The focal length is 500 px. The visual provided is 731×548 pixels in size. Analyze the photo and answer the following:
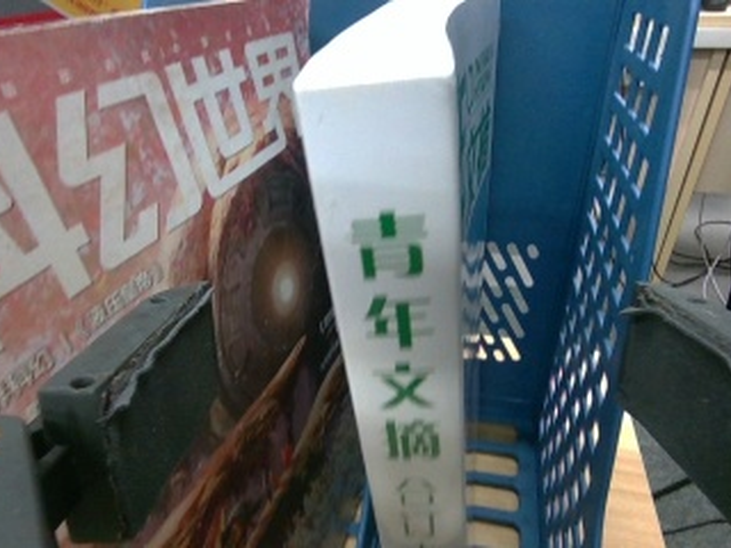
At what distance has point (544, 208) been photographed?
254 mm

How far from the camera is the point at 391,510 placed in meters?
0.088

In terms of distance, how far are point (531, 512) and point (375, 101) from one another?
0.291 m

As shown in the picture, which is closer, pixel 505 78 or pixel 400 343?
pixel 400 343

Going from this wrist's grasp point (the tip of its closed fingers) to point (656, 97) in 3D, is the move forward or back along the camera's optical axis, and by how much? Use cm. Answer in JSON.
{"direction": "forward", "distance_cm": 3.8}

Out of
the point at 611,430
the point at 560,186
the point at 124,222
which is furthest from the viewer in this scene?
the point at 560,186

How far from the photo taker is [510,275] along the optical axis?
0.921 feet

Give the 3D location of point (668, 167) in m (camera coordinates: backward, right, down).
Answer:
(-0.140, 0.087, -0.030)

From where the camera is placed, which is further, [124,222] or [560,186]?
[560,186]

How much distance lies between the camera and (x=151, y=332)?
0.078 metres

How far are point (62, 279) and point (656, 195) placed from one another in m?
0.158

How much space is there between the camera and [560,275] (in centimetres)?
27.0

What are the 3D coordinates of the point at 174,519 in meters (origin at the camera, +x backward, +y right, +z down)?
(-0.147, -0.056, 0.073)

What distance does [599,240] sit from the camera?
0.681 ft

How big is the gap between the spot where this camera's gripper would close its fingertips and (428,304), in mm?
50

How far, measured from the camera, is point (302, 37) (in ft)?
0.676

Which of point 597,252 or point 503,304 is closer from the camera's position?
point 597,252

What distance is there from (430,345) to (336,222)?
21 mm

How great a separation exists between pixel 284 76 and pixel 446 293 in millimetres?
163

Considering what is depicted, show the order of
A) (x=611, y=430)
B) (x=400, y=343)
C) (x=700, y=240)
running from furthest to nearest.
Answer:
1. (x=700, y=240)
2. (x=611, y=430)
3. (x=400, y=343)

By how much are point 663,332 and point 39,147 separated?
0.412ft

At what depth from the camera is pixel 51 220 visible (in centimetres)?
10.8

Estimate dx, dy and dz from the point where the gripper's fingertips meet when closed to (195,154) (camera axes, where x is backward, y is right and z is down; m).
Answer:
(-0.036, -0.062, -0.042)

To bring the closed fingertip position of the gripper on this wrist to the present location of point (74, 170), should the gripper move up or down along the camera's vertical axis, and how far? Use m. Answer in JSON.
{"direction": "up", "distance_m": 0.030}

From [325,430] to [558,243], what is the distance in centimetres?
15.4

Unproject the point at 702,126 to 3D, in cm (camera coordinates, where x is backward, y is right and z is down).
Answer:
(-117.3, 81.4, -35.6)

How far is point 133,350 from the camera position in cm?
7.2
